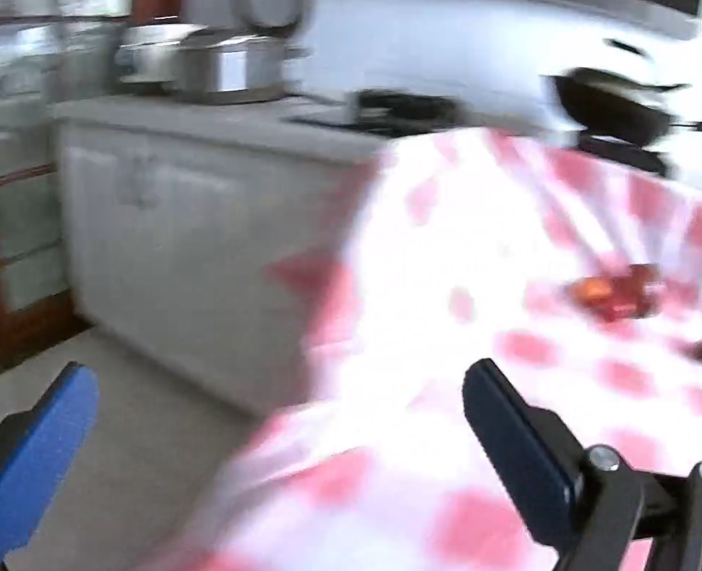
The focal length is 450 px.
(1) Compare the depth of pixel (423, 203) and the tabletop at (429, 525); which is closer to the camera?
Solution: the tabletop at (429, 525)
(2) the camera and pixel (295, 213) less than 10 inches apart? (Y/N)
Solution: N
(3) What is the direct line distance between pixel (423, 203) and pixel (11, 399)?
Solution: approximately 50.7 inches
(4) Say which is more distant from the camera: pixel (231, 187) or pixel (11, 399).
Solution: pixel (11, 399)
